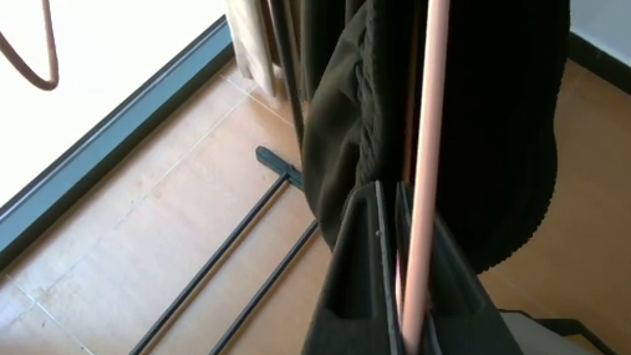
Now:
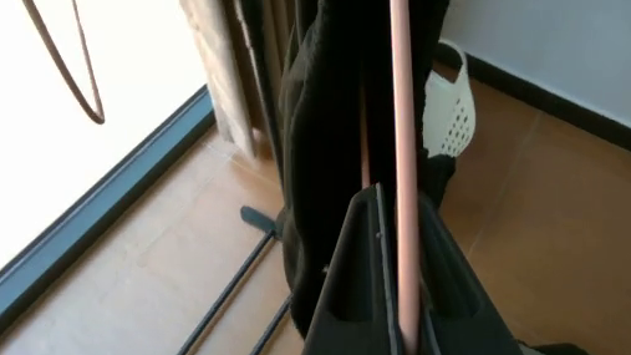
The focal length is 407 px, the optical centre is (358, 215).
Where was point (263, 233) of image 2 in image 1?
[277, 175]
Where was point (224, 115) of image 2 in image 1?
[243, 49]
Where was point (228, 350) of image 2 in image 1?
[236, 287]
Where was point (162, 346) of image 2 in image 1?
[173, 277]
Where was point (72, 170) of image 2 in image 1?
[90, 93]
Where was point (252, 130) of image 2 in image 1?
[271, 66]
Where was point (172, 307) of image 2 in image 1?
[184, 240]
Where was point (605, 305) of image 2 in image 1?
[618, 283]
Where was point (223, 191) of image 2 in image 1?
[240, 127]
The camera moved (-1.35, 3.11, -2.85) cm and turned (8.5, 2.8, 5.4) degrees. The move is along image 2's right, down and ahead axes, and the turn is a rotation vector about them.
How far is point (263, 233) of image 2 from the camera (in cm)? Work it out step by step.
Match in image 1: (277, 175)
Lens distortion: small
Without the rotation = (277, 175) rotated by (-8.5, -2.8, -5.4) degrees = (256, 244)
Disparity in y = 244 - 233 = 11 px
Pixels from centre = 244 - 215 = 29 px
Depth = (focal length * move down - pixels from centre * move ahead) / disparity = (407 * 3.11 - 29 * (-2.85)) / 11 = (1265.77 - (-82.65)) / 11 = 1348.42 / 11 = 122.6 cm
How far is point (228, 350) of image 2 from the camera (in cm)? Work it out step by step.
Match in image 1: (236, 287)
Lens distortion: small
Without the rotation = (236, 287) rotated by (-8.5, -2.8, -5.4) degrees = (219, 366)
Disparity in y = 366 - 350 = 16 px
Pixels from centre = 366 - 215 = 151 px
Depth = (focal length * move down - pixels from centre * move ahead) / disparity = (407 * 3.11 - 151 * (-2.85)) / 16 = (1265.77 - (-430.35)) / 16 = 1696.12 / 16 = 106.0 cm
